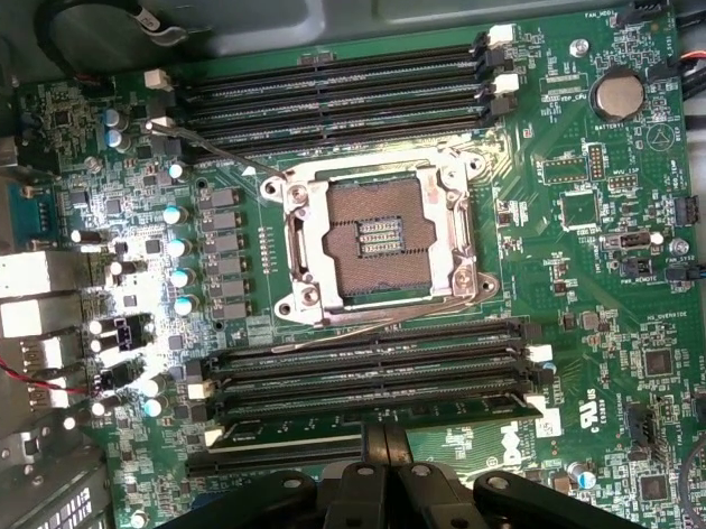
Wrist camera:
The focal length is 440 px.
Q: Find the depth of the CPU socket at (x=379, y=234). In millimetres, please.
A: 203
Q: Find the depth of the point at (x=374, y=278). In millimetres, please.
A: 203
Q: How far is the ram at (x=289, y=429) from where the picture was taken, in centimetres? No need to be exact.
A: 19
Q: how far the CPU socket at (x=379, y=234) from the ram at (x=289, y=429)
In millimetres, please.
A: 95
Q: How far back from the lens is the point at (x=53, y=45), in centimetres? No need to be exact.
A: 17
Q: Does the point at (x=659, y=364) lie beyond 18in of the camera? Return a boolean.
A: false
